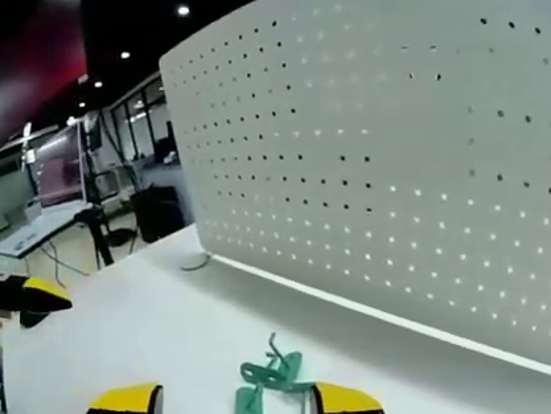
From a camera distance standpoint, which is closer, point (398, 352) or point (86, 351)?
point (398, 352)

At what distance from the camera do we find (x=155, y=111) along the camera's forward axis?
4.607 metres

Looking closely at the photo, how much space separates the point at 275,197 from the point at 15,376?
1.483 ft

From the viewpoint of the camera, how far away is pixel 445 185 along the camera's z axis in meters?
0.211

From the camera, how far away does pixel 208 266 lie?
1.525 ft

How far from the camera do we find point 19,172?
3.546 metres

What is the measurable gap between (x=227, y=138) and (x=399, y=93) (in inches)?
9.00

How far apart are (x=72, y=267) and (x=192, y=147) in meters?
2.981

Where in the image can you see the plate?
(403, 155)

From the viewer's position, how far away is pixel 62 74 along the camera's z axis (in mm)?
455

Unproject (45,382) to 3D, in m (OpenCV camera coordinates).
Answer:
(-0.283, 0.208, 0.204)

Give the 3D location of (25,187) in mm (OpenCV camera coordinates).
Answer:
(-4519, -632, 3632)

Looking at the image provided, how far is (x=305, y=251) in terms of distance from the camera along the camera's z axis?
0.342 metres

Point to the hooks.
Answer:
(266, 384)

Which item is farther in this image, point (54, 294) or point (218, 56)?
point (218, 56)

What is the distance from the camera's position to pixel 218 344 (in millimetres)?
280

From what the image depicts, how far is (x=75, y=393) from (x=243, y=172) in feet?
1.145

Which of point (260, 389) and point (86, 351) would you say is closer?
point (260, 389)

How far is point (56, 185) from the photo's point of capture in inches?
26.28
